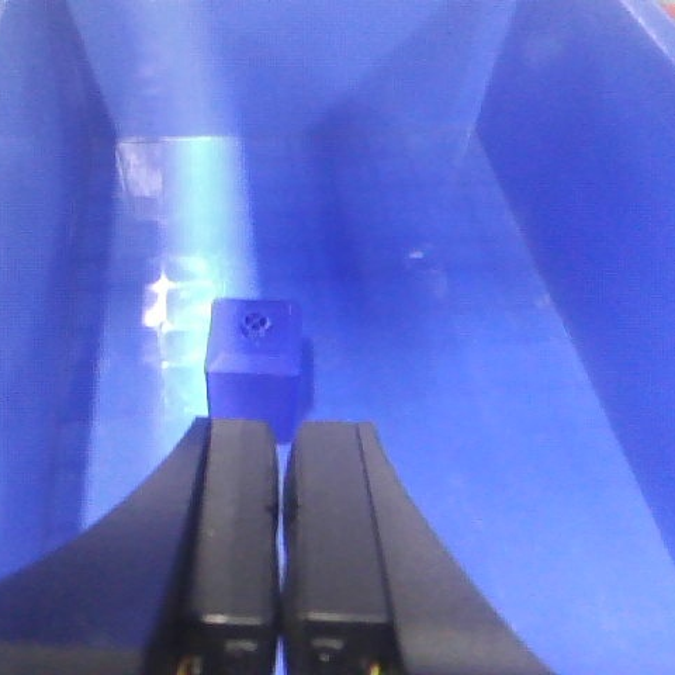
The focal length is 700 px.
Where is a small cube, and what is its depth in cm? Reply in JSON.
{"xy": [253, 362], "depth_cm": 32.2}
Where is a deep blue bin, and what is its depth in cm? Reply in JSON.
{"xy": [481, 189], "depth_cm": 50.5}
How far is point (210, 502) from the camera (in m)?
0.10
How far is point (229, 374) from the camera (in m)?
0.32
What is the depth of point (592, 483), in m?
0.36
